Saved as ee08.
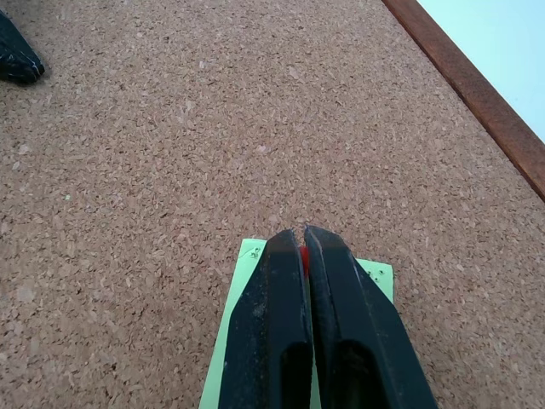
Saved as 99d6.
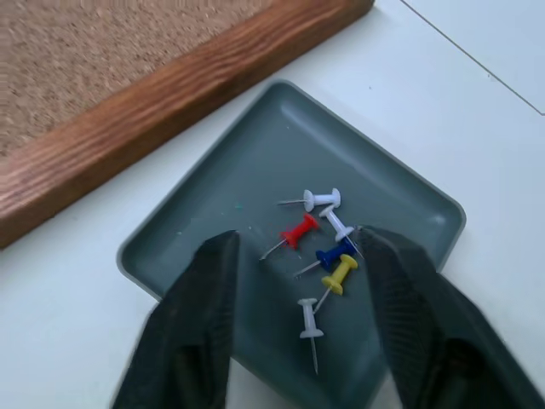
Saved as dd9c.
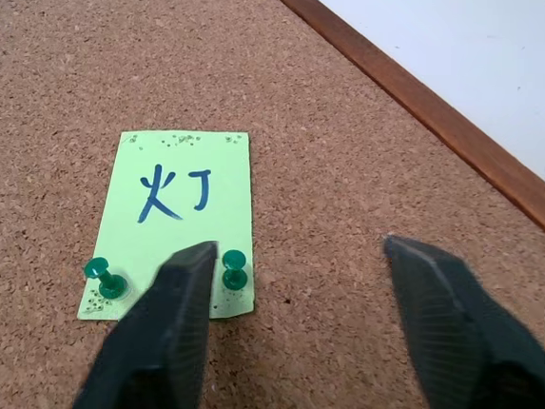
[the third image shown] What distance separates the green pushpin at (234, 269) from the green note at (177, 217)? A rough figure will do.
3 cm.
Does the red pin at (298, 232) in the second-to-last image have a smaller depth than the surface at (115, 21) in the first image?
Yes.
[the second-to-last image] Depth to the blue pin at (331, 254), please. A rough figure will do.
12 cm.
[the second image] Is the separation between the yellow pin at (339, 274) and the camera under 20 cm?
Yes.
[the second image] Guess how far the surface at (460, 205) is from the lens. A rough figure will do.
14 cm.
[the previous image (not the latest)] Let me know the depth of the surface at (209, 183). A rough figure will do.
12 cm.
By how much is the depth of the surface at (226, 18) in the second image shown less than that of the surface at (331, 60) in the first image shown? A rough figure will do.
2 cm.
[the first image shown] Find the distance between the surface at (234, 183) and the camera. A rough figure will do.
12 cm.
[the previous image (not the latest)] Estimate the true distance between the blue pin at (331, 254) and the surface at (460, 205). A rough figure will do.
7 cm.
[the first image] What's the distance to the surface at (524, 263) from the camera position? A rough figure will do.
11 cm.
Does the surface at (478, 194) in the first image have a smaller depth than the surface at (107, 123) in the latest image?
Yes.
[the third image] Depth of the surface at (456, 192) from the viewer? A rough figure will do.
14 cm.
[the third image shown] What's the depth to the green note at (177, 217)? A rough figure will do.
13 cm.
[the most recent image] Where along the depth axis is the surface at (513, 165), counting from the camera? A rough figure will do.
15 cm.
